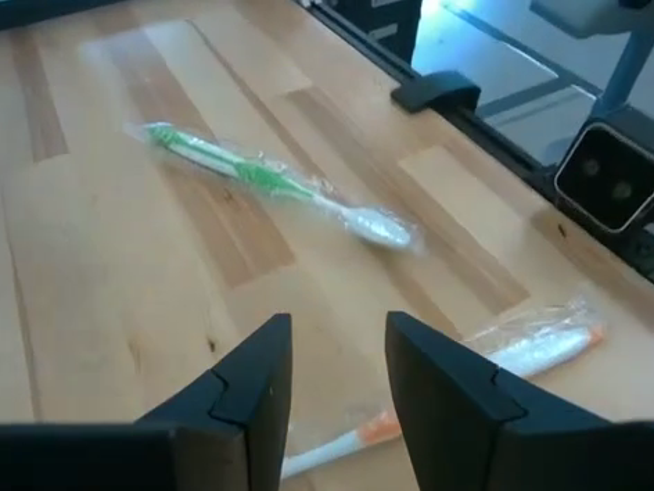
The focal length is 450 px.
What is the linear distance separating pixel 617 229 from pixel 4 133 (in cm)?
37.6

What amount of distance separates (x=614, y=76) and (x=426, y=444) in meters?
0.775

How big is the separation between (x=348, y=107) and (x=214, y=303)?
0.174m

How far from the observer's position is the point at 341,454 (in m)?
0.170

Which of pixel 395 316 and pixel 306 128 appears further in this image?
pixel 306 128

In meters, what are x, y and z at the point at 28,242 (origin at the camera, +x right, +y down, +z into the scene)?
(-0.163, -0.002, 0.235)

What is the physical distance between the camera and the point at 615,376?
19.2 centimetres

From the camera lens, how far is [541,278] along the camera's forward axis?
0.224 meters

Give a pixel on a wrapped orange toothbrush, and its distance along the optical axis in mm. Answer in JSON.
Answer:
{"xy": [521, 350], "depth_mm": 199}

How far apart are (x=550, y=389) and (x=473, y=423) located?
146 mm

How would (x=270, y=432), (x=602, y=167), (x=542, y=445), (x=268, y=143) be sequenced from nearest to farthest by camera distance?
(x=542, y=445), (x=270, y=432), (x=602, y=167), (x=268, y=143)

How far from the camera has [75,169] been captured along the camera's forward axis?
27.2 cm

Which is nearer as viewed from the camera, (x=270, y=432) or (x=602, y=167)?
(x=270, y=432)

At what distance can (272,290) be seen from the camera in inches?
8.56

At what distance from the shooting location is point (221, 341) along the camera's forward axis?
0.200 meters

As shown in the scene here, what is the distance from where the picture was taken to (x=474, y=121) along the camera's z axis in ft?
0.996

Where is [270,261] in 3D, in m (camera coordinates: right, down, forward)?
(-0.029, 0.008, 0.229)

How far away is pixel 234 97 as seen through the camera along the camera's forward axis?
32.2 cm
